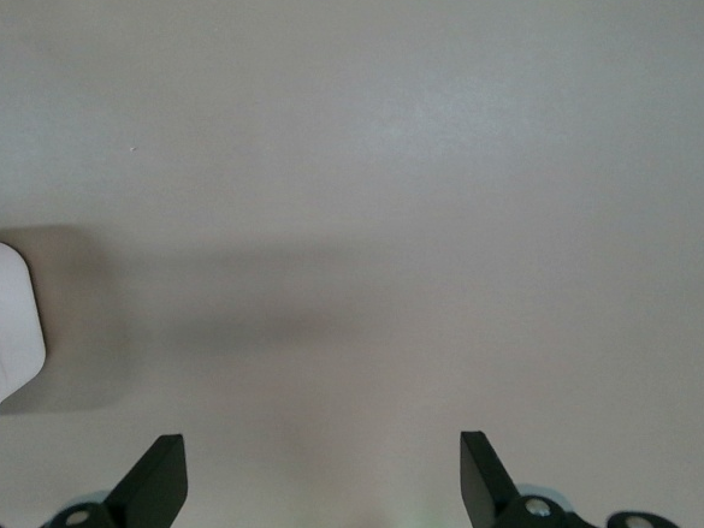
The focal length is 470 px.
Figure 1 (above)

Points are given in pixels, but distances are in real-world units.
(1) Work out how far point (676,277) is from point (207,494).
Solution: 71.0cm
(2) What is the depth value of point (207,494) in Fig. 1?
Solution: 67.4cm
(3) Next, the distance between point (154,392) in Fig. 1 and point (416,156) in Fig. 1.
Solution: 47.7cm
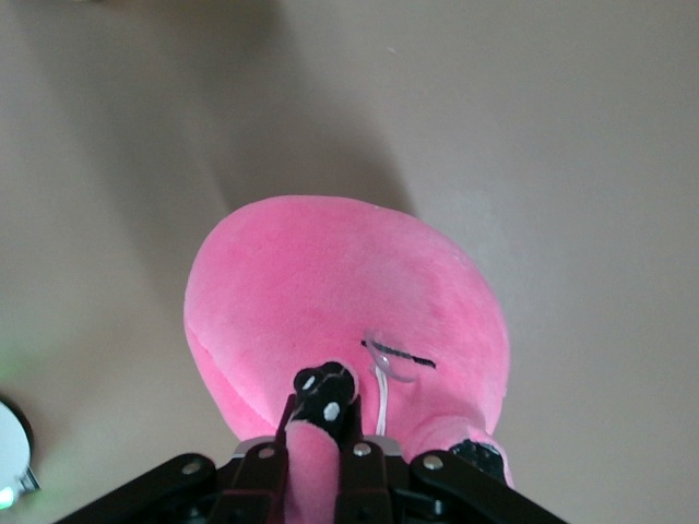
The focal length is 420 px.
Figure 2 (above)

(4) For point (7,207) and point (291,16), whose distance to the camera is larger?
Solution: point (7,207)
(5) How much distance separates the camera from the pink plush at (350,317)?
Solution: 17.7cm
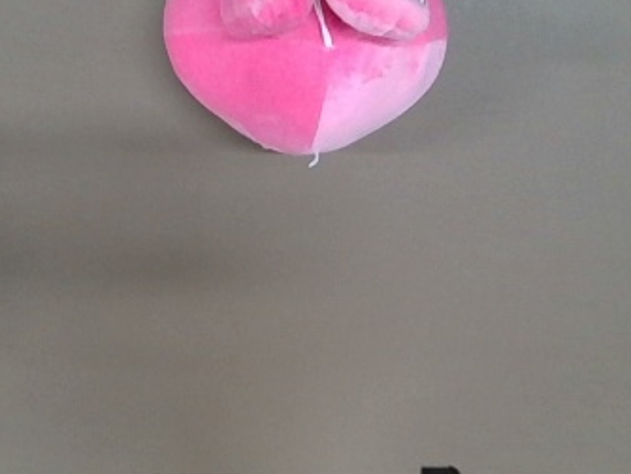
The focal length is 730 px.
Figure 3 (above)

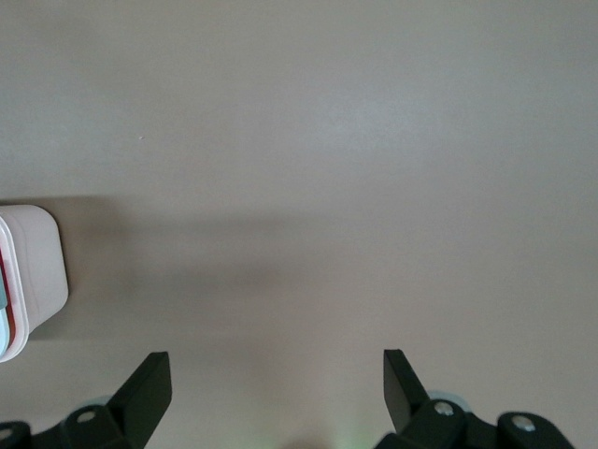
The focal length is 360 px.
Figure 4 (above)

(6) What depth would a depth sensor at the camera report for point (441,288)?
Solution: 62.0cm
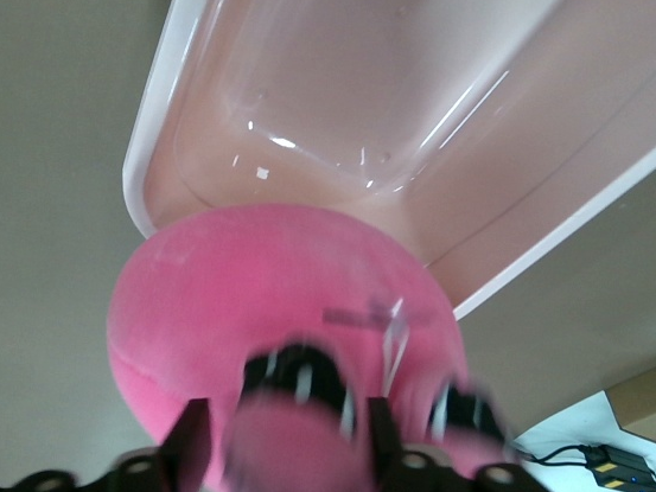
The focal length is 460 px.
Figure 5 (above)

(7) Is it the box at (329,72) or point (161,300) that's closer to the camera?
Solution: point (161,300)
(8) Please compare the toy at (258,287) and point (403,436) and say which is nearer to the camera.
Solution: point (403,436)
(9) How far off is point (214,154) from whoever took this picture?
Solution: 37.8cm
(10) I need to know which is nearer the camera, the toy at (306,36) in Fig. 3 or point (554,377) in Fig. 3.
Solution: the toy at (306,36) in Fig. 3
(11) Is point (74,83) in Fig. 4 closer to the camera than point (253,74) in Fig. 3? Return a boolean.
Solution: false
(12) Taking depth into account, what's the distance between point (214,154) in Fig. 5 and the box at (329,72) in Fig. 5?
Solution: 11.4cm
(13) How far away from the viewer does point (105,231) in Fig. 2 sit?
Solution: 48.1cm
